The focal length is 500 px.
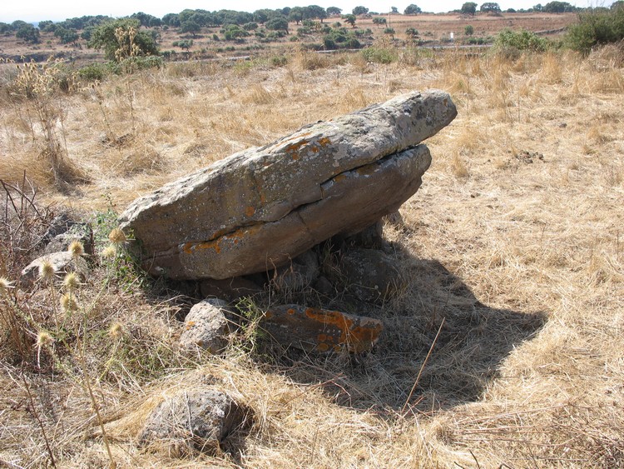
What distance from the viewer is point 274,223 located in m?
3.76

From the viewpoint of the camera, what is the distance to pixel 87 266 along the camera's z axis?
14.3 feet

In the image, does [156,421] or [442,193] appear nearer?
[156,421]

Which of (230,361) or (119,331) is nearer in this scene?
(119,331)

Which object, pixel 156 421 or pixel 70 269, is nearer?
pixel 156 421

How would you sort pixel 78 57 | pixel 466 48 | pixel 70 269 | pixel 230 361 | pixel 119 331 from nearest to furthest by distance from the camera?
pixel 119 331
pixel 230 361
pixel 70 269
pixel 466 48
pixel 78 57

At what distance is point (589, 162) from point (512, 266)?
309cm

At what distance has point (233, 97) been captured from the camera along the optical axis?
11.1 meters

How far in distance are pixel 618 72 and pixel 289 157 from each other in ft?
30.4

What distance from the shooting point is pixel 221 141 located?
7.89 m

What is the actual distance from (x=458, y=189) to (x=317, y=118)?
359 centimetres

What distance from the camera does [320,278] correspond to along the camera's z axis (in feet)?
14.6

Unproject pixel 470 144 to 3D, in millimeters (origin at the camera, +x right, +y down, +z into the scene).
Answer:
(2410, -1367, 7625)

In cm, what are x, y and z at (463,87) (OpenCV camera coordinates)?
(304, -295, 1005)

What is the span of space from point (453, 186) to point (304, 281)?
3.28 m

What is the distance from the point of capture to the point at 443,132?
8391 millimetres

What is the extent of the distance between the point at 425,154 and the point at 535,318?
1643 millimetres

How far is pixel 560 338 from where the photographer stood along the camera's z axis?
3773 mm

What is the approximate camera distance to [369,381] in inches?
139

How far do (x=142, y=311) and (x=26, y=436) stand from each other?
4.16 ft

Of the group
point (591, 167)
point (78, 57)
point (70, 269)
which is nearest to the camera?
point (70, 269)

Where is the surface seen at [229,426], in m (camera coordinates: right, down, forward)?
(-0.48, 1.11, 2.89)

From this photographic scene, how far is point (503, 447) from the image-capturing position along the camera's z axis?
2.75m
